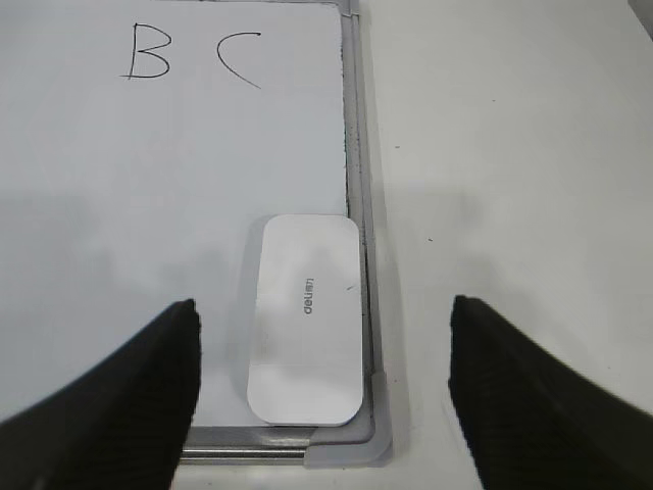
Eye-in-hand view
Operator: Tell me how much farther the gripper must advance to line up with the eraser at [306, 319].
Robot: about 13.7 centimeters
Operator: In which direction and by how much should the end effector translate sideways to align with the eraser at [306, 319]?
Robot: left: 0.8 centimeters
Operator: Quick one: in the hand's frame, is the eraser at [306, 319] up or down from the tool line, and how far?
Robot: down: 9.2 centimeters
